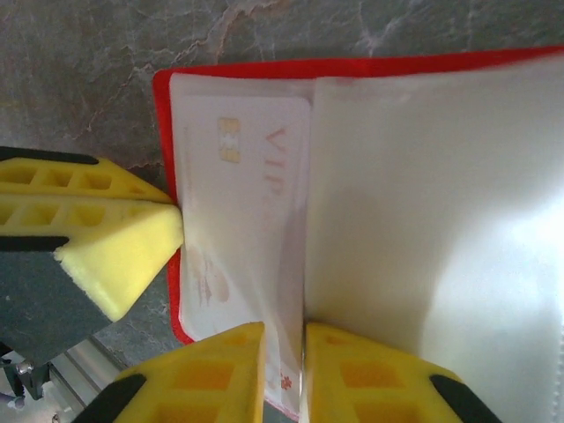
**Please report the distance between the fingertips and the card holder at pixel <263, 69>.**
73mm

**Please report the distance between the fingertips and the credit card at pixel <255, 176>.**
45mm

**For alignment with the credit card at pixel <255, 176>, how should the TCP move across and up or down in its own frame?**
left by 9mm, then up by 39mm

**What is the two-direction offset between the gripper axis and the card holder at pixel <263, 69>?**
left by 6mm, then up by 66mm

